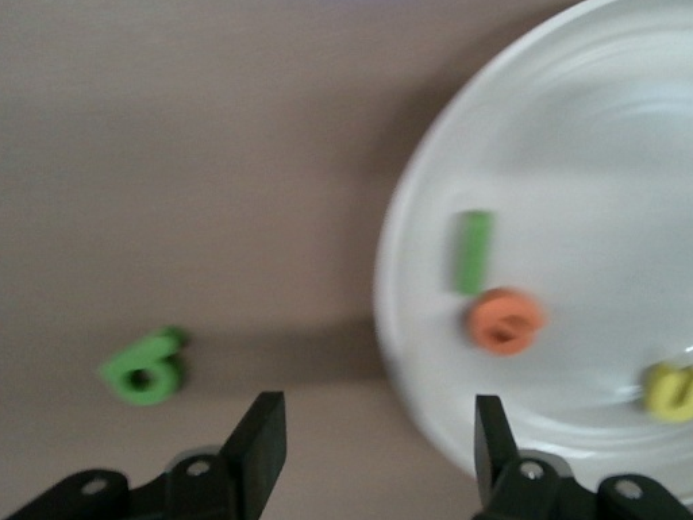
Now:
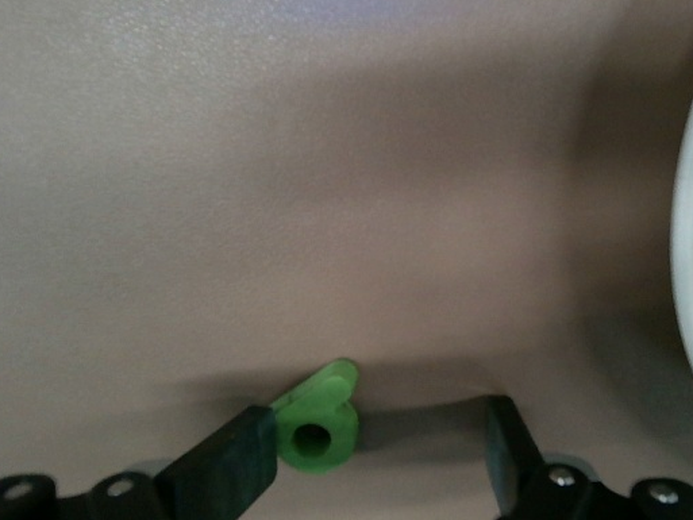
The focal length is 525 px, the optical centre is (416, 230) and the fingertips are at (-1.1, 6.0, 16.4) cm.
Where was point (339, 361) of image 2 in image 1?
[167, 327]
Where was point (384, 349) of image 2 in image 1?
[205, 320]
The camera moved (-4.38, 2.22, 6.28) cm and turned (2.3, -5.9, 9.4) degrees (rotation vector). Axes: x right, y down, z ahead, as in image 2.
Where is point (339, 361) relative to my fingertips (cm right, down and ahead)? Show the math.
Same point in image 1: (167, 327)
Lens distortion: small
With the camera's turn undone = (167, 327) rotated by (-2.3, 5.9, -9.4) degrees = (248, 378)
Shift in x = 248 - 339 = -91 px
Pixels from centre = 248 - 416 = -168 px
Depth = (focal length * move right - pixels from centre * move ahead) / shift = (525 * (-4.38) - (-168) * 6.28) / (-91) = (-2299.5 - (-1055.04)) / (-91) = -1244.46 / (-91) = 13.7 cm
Right of the camera = (x - centre x) * depth / focal length = (339 - 416) * 13.7 / 525 = -2.0 cm
Down from the camera = (y - centre y) * depth / focal length = (361 - 230) * 13.7 / 525 = 3.4 cm
Offset = (right, down, depth) - fingertips = (-2.0, 3.4, 13.7) - (-1.1, 6.0, 16.4) = (-0.9, -2.6, -2.7) cm
Between the fingers? no
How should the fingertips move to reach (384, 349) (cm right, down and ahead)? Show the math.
Same point in image 1: (205, 320)
Lens distortion: small
With the camera's turn undone = (205, 320) rotated by (-2.3, 5.9, -9.4) degrees = (282, 367)
Shift in x = 282 - 384 = -102 px
Pixels from centre = 282 - 416 = -134 px
Depth = (focal length * move right - pixels from centre * move ahead) / shift = (525 * (-4.38) - (-134) * 6.28) / (-102) = (-2299.5 - (-841.52)) / (-102) = -1457.98 / (-102) = 14.3 cm
Right of the camera = (x - centre x) * depth / focal length = (384 - 416) * 14.3 / 525 = -0.9 cm
Down from the camera = (y - centre y) * depth / focal length = (349 - 230) * 14.3 / 525 = 3.2 cm
Offset = (right, down, depth) - fingertips = (-0.9, 3.2, 14.3) - (-1.1, 6.0, 16.4) = (0.2, -2.8, -2.1) cm
Between the fingers? no
